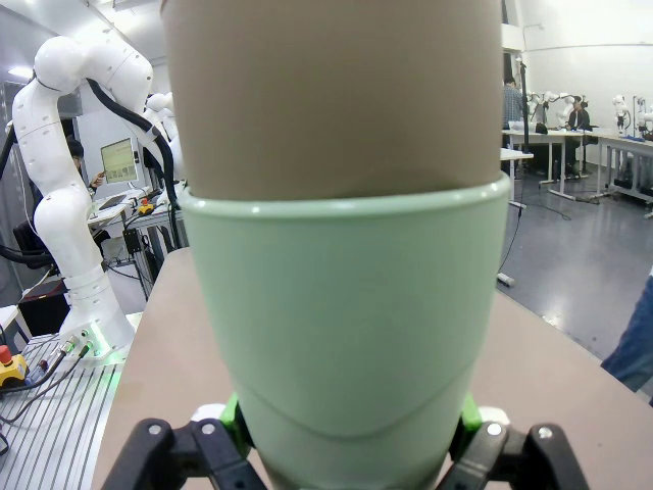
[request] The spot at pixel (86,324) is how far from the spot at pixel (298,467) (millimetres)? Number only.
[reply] 841
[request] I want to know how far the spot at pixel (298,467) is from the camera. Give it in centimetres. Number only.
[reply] 8.9
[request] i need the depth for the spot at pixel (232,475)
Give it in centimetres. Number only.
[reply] 7.4
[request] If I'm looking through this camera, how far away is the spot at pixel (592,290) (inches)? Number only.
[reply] 79.3
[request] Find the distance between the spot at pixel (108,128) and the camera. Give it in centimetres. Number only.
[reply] 377.0
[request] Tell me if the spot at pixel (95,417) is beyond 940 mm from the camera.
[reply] no
